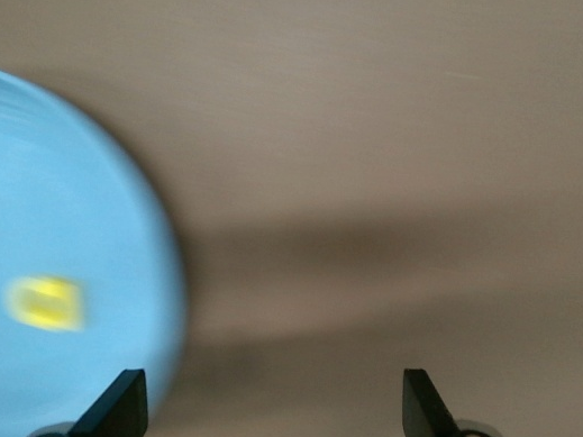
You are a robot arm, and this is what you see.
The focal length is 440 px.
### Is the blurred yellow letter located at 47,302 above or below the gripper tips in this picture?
Above.

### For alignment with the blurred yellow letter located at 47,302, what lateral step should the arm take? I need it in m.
Left: 0.114m.

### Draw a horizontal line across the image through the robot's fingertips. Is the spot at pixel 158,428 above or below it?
Below.

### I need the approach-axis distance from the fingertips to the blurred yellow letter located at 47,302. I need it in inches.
1.8in.

